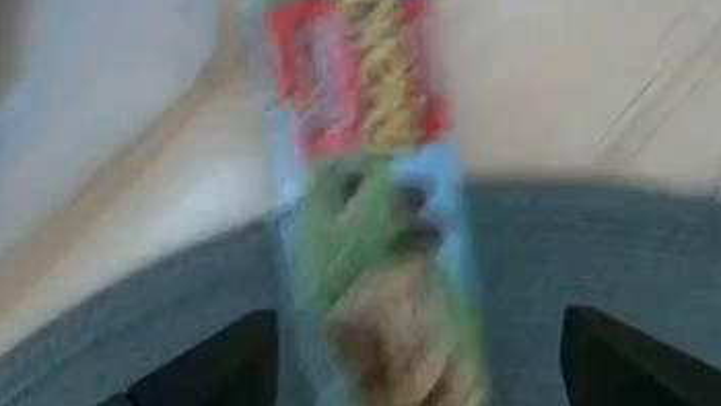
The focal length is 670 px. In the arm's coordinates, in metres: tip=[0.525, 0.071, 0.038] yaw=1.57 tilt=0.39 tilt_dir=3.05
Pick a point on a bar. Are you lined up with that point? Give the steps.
Bar: at (382, 240)
Spot straight below the gripper: (416, 329)
Gap right in the image ≈ -0.006 m
Gap up in the image ≈ 0.017 m
Image right, in the arm's axes = (cos(yaw), sin(yaw)) = (cos(1.57), sin(1.57)) = (0.001, 1.000)
Image up, in the arm's axes = (-sin(yaw), cos(yaw)) = (-1.000, 0.001)
Move = gap right × image right + gap up × image up = -0.006 × (0.001, 1.000) + 0.017 × (-1.000, 0.001) = (-0.017, -0.006) m
Goal = tip + move = (0.525, 0.071) + (-0.017, -0.006) = (0.508, 0.065) m
Distance to move = √((-0.017)² + (-0.006)²) = 0.018 m
Lined up (within 0.02 m)? 0.018 < 0.02, so yes
